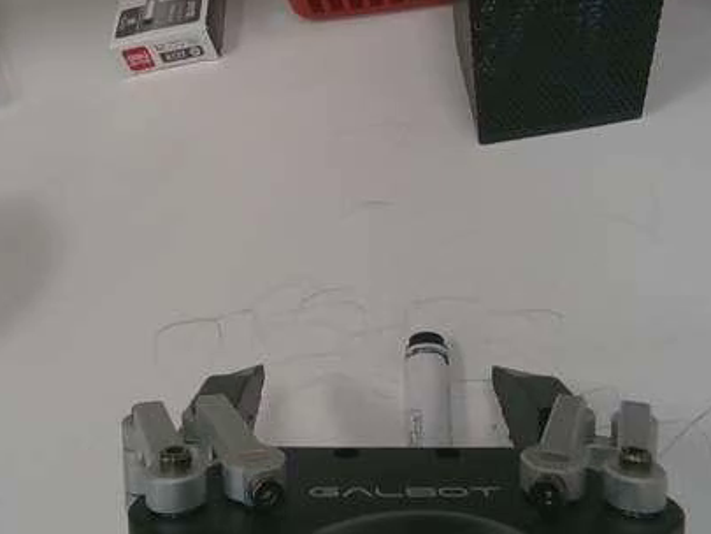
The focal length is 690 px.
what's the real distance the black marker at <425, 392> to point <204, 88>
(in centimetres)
Approximately 21.7 cm.
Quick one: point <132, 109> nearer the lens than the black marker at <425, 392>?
No.
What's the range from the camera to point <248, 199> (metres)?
Approximately 0.317 m.
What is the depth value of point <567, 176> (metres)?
Approximately 0.289 m.
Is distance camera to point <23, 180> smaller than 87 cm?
Yes.
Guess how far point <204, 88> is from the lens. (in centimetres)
Approximately 36.7 cm.
